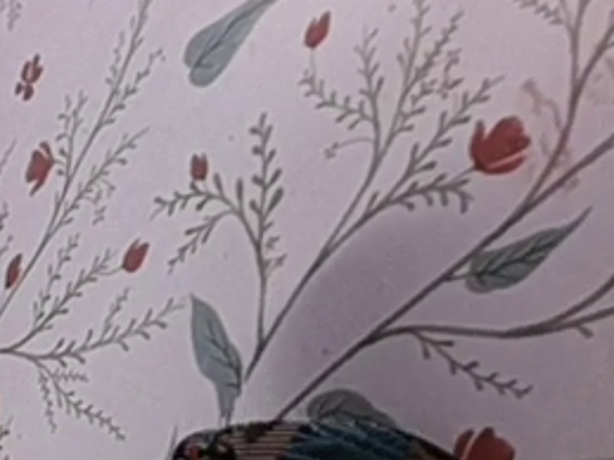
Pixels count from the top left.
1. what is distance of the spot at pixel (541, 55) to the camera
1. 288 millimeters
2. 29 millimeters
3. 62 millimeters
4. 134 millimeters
4
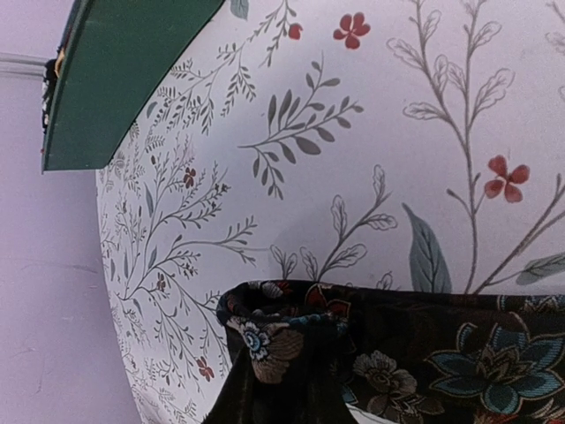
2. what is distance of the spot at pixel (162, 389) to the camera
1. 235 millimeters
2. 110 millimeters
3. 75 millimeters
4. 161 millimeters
1
